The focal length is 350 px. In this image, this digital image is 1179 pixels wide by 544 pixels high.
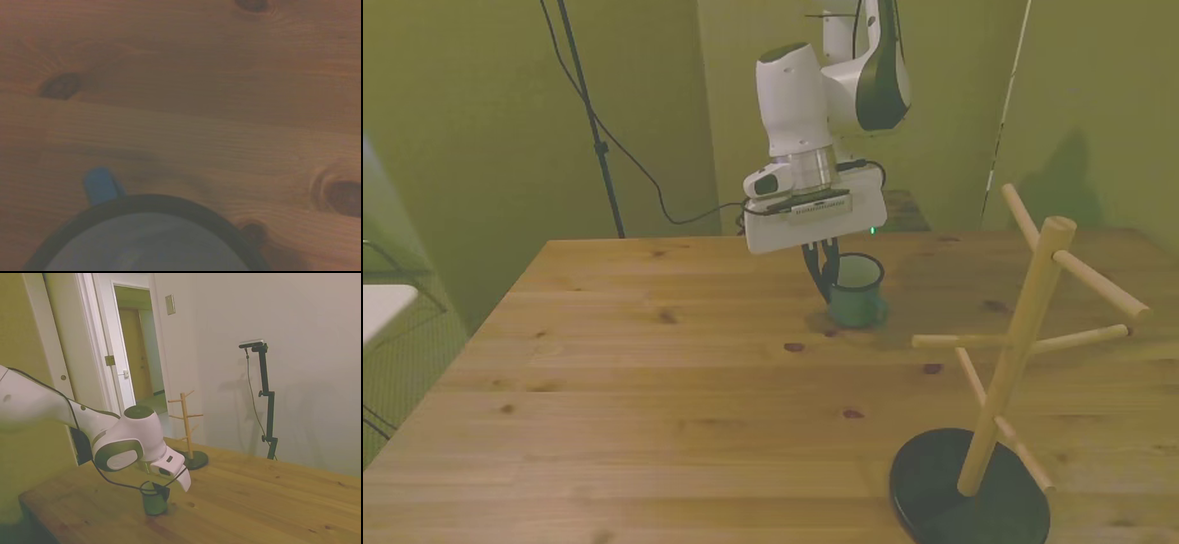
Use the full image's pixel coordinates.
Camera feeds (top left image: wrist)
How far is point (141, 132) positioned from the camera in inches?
8.71

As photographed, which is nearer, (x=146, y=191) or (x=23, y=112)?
(x=146, y=191)

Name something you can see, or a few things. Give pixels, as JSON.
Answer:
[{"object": "mug", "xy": [147, 237]}]

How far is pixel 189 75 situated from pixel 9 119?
12.5cm

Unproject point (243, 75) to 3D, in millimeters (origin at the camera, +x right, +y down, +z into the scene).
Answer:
(42, -40, 226)

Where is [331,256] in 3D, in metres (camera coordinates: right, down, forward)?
(0.080, 0.063, 0.185)

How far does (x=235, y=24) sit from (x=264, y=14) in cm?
2.1

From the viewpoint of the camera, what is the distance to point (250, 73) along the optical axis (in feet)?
0.743

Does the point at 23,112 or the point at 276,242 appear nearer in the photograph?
the point at 276,242

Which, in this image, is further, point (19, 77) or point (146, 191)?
point (19, 77)

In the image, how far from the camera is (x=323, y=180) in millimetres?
198

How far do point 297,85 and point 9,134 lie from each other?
190 mm

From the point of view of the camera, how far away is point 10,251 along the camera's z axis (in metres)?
0.206

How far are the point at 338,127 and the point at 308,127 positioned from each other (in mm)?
17

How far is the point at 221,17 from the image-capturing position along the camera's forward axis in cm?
24.3

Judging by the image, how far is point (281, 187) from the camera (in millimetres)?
200

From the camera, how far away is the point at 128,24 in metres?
0.250

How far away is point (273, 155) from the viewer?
206 millimetres
